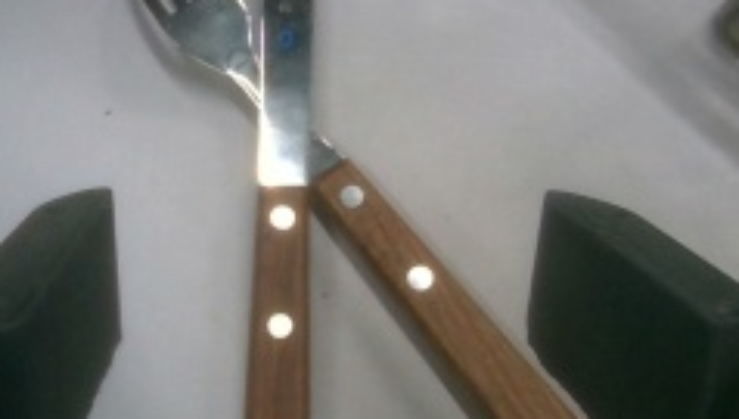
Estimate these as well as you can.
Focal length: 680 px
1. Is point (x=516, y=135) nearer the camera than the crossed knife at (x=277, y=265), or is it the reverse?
the crossed knife at (x=277, y=265)
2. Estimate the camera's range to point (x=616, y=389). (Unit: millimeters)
roughly 87 millimeters
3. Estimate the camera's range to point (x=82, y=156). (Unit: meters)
roughly 0.188 meters
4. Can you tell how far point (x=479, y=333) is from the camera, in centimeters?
roughly 16.2 centimeters
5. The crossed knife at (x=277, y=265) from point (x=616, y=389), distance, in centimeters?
roughly 9.3 centimeters
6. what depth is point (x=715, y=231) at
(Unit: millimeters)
roughly 181 millimeters
